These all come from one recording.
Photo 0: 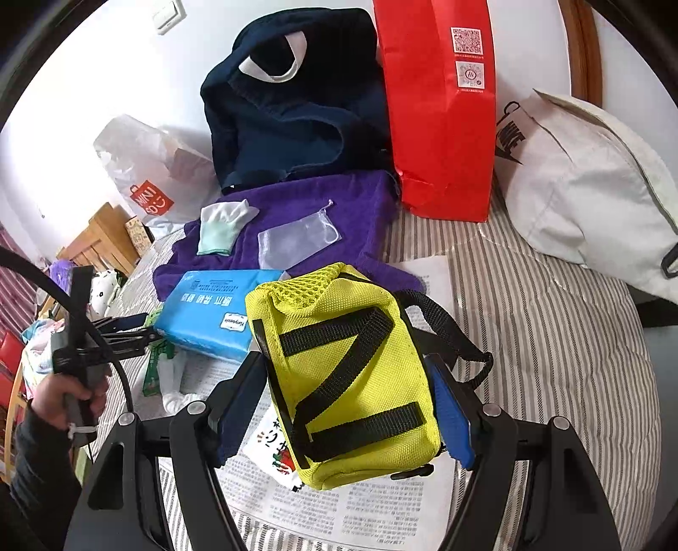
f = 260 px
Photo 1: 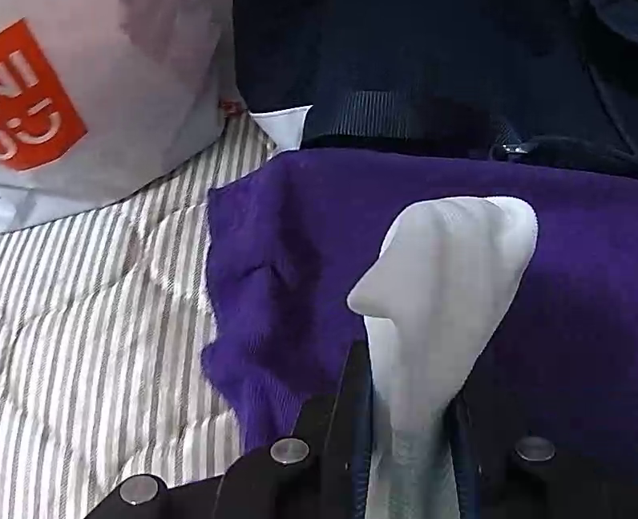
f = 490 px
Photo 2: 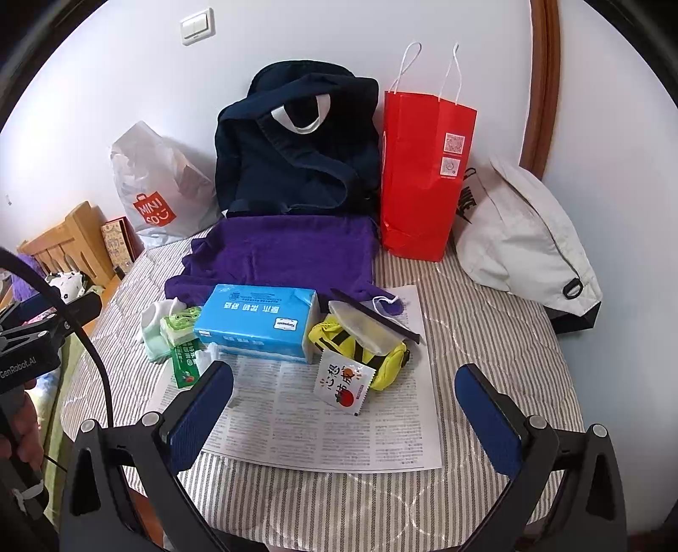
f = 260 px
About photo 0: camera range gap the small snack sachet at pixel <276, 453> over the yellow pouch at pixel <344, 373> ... 69 mm
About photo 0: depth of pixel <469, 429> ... 65 mm
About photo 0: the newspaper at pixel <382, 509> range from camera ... 132 mm
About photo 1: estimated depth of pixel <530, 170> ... 291 mm
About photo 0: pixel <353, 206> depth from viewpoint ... 361 mm
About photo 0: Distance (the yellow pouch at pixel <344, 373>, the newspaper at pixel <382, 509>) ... 124 mm
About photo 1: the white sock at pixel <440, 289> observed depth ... 107 mm
